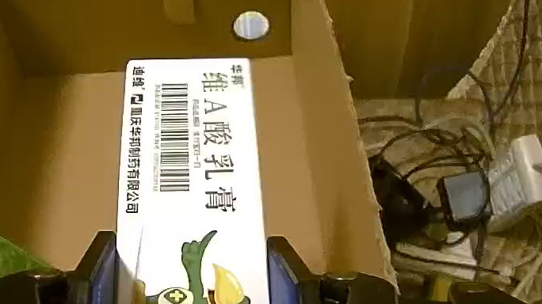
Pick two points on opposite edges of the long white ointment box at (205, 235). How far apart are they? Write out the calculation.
Physical span ≈ 3.4 cm
Edges: (116, 237), (266, 234)
Span in the image = sqrt((266 - 116)^2 + (237 - 234)^2) = 150 px
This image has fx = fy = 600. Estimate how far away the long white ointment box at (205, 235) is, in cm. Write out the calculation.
Distance from the camera = focal length * physical span / span in the image = 600 * 3.4 / 150 = 13.6 cm
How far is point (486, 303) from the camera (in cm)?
8.1
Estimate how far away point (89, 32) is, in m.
0.41
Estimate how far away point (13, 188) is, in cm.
37.9
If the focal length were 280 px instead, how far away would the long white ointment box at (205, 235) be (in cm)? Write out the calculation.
Distance from the camera = focal length * physical span / span in the image = 280 * 3.4 / 150 = 6.3 cm
